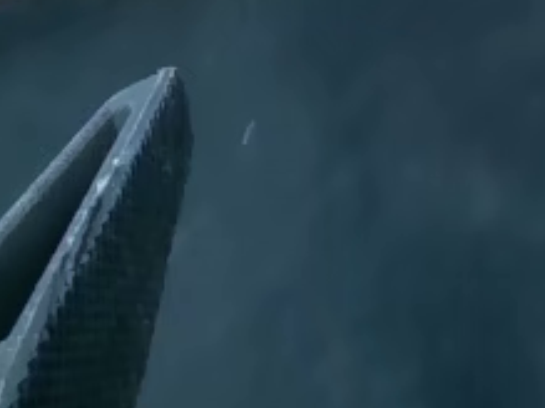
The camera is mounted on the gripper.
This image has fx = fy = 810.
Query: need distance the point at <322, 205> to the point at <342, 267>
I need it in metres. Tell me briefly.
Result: Straight line: 0.019 metres.
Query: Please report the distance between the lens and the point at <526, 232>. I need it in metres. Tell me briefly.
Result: About 0.233 metres.
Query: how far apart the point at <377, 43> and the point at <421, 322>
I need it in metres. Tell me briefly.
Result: That's roughly 0.086 metres.
